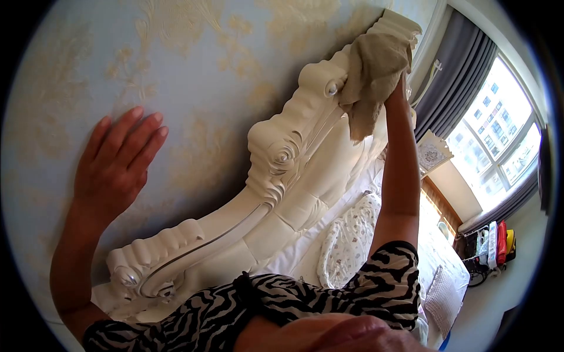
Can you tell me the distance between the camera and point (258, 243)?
0.456 meters

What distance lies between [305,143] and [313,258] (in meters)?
0.947

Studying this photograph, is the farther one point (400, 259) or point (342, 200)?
point (342, 200)

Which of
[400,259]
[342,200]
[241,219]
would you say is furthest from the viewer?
[342,200]

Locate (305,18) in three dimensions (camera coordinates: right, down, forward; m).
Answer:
(0.042, -0.222, 0.193)

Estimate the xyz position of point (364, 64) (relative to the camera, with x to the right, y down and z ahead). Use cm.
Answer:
(16.0, -19.2, 25.9)

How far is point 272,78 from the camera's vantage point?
0.263 meters

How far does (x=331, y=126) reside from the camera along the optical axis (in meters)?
0.342

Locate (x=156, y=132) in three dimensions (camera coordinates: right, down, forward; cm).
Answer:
(-13.7, -4.3, 17.3)

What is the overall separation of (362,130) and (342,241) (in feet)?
2.828

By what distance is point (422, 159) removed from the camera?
1676 mm

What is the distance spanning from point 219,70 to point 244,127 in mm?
138

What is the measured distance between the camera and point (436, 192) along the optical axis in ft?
7.231

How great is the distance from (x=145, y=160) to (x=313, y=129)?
0.263 m

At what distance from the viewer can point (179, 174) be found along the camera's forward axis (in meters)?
0.271

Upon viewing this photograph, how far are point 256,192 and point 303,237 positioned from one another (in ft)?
2.718

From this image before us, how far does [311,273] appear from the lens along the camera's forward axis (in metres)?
0.955

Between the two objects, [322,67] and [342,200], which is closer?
[322,67]

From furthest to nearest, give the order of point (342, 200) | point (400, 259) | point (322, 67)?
point (342, 200) → point (322, 67) → point (400, 259)

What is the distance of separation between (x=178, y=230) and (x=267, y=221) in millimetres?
214

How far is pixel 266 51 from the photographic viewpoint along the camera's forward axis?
21.0 cm

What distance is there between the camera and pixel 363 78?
277 millimetres
